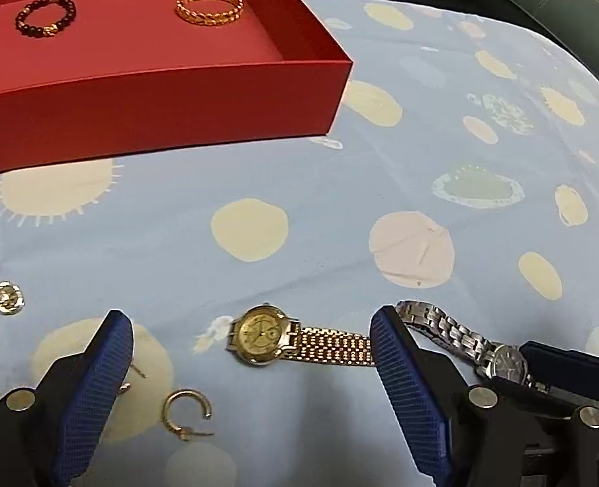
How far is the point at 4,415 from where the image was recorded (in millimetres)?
62

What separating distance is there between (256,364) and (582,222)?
0.247 m

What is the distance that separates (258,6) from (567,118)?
314 mm

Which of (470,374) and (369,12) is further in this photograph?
(369,12)

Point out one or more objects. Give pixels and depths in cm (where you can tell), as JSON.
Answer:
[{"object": "gold watch", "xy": [261, 336], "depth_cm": 14.9}, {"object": "hoop earring", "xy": [185, 414]}, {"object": "gold bangle", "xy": [210, 6]}, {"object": "dark bead bracelet", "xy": [46, 18]}, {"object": "red box", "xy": [119, 126], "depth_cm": 17.3}]

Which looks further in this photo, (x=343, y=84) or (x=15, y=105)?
(x=343, y=84)

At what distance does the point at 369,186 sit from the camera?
214 mm

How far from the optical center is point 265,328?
150mm

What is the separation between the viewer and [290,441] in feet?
0.446

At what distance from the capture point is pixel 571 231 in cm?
23.6

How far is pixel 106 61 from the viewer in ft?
0.764

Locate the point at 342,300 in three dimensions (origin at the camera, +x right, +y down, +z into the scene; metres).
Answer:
(0.018, 0.024, 0.173)

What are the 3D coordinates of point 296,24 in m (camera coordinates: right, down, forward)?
(0.001, -0.140, 0.238)

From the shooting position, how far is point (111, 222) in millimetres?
168

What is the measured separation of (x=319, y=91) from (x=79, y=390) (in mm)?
175

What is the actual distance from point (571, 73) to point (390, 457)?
532mm

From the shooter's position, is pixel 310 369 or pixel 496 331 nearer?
pixel 310 369

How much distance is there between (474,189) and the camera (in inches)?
9.16
